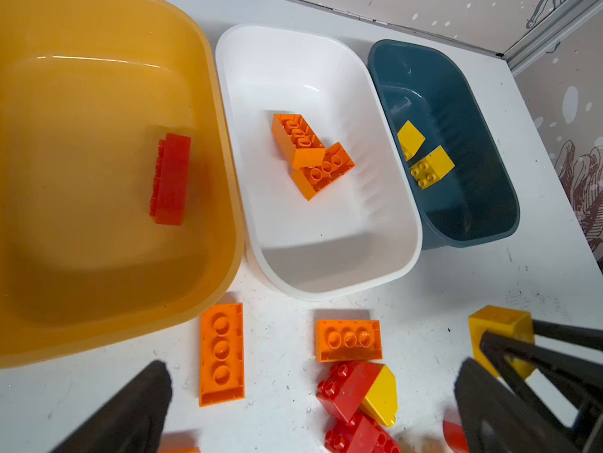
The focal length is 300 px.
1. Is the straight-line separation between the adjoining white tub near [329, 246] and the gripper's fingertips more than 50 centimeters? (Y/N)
N
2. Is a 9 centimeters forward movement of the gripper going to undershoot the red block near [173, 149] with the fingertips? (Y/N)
Y
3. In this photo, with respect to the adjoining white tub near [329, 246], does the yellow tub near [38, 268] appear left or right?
Left
